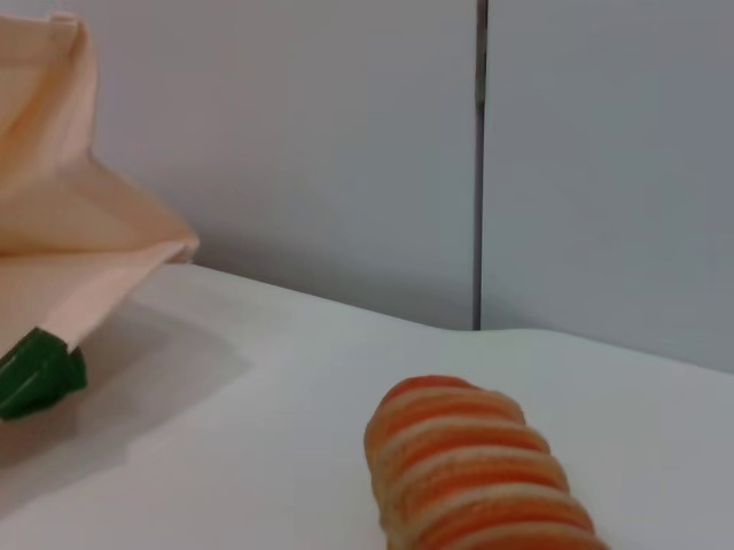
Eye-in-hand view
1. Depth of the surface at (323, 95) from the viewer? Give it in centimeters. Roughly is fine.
38 cm
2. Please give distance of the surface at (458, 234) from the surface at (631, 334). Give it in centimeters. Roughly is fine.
10 cm
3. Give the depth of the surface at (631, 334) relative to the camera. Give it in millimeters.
345 mm
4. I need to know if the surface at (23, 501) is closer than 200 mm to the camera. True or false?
false
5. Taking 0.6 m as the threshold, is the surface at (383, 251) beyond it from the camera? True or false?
false
